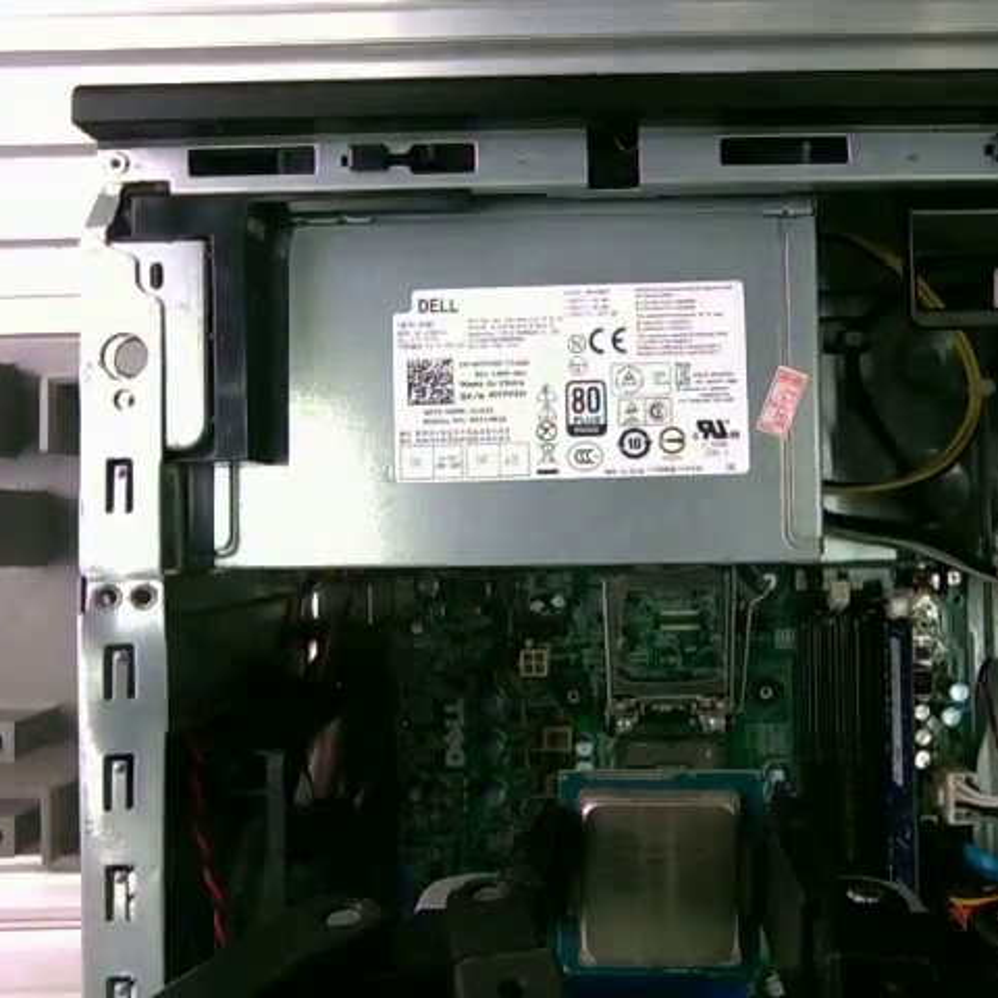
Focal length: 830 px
1. The white label less wide than 7 centimeters? Write 1 for yes and 0 for no.
1
2. How long is the white label from one end to the other, in cm? Answer in a sentence.
Judging from the image, the white label is about 7.8 centimeters long.
3. depth check: the green motherboard vs the cpu, which is farther
Answer in a sentence.
Of the green motherboard and the cpu, the camera is farther from the green motherboard.
4. In terms of depth, which comes first from the camera: the white label or the rectangular metal-framed socket? Answer in a sentence.
Looking at the white label and the rectangular metal-framed socket, what sits nearer the lens is the white label.
